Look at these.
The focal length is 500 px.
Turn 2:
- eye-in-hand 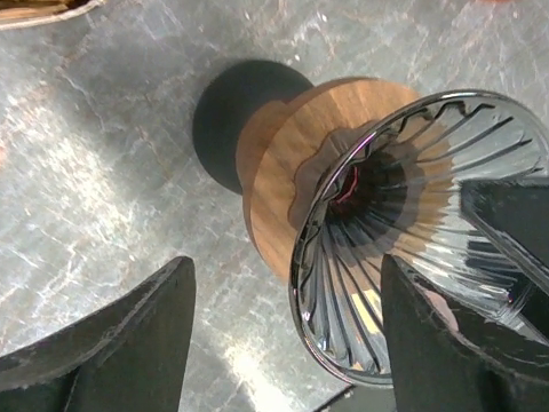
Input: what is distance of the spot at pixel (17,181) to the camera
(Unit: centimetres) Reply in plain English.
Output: 30.0 cm or so.
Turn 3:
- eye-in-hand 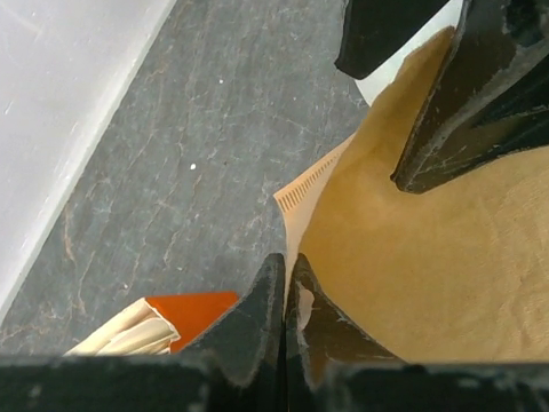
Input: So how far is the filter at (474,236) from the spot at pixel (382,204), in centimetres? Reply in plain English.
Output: My estimate is 2.7 cm.
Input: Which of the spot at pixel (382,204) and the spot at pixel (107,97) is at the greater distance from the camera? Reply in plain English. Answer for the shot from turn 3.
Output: The spot at pixel (107,97) is the farther one.
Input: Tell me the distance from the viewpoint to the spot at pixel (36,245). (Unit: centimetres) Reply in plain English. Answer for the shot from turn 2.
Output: Close to 31.8 cm.
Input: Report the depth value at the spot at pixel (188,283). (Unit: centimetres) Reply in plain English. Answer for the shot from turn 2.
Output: The camera is 13.9 cm from the spot at pixel (188,283).
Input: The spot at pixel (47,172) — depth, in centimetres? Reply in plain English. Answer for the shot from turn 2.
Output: 30.4 cm or so.
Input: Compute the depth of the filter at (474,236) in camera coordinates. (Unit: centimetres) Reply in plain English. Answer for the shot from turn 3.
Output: The filter at (474,236) sits about 13.7 cm away.
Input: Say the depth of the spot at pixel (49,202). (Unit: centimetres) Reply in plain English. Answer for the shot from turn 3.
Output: About 64.6 cm.
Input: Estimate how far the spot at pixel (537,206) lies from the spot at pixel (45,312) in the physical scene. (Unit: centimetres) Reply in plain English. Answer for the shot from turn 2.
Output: Estimated: 30.6 cm.
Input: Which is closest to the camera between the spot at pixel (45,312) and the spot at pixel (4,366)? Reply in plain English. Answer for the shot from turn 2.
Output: Looks like the spot at pixel (4,366).
